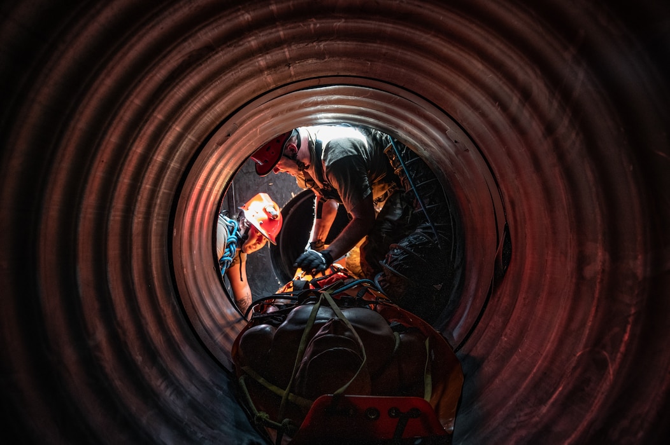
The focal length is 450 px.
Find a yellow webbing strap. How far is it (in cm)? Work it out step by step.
Position in the image: (299, 354)
Opposite edges: (279, 416), (320, 297)
Apparent size = √((320 − 279)² + (416 − 297)²) = 126 px
Actual size ≈ 33.3 cm
Distance from the camera = focal length × actual size ÷ apparent size = 450 × 33.3 ÷ 126 = 118.9 cm
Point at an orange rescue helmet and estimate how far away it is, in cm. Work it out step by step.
Position in the image: (264, 215)
Opposite edges: (253, 198), (276, 243)
Apparent size = √((276 − 253)² + (243 − 198)²) = 51 px
Actual size ≈ 26.9 cm
Distance from the camera = focal length × actual size ÷ apparent size = 450 × 26.9 ÷ 51 = 237.4 cm
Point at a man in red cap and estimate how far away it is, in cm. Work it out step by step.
Position in the image: (346, 185)
Opposite edges: (300, 128), (384, 255)
Apparent size = √((384 − 300)² + (255 − 128)²) = 152 px
Actual size ≈ 71.5 cm
Distance from the camera = focal length × actual size ÷ apparent size = 450 × 71.5 ÷ 152 = 211.7 cm
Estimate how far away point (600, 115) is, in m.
0.853
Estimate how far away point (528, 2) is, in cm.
87.8
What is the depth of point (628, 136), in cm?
82.9
